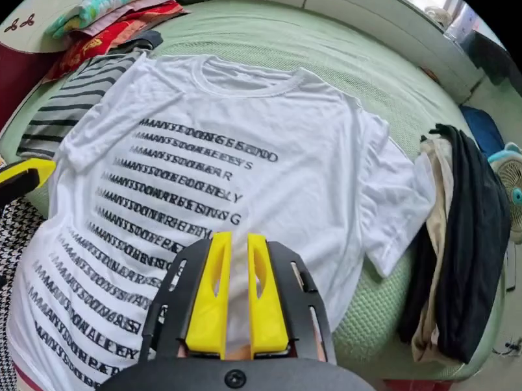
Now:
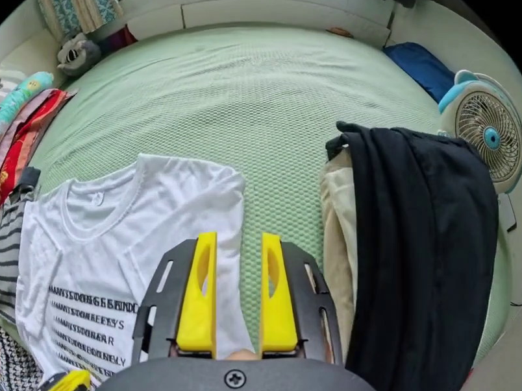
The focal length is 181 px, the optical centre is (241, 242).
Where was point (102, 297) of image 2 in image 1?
[232, 138]
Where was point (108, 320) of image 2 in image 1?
[231, 158]
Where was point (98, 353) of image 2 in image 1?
[197, 186]
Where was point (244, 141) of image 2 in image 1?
[372, 105]
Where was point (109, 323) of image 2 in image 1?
[231, 160]
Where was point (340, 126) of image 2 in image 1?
[439, 125]
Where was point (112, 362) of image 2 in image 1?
[217, 199]
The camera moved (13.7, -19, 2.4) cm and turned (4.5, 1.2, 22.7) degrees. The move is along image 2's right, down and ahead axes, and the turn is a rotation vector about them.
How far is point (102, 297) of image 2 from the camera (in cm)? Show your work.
Same point in image 1: (232, 138)
Lens distortion: too large to triangulate
Estimated depth ≈ 21.5 cm
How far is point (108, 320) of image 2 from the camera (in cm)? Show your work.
Same point in image 1: (231, 158)
Lens distortion: too large to triangulate
Estimated depth ≈ 20.5 cm
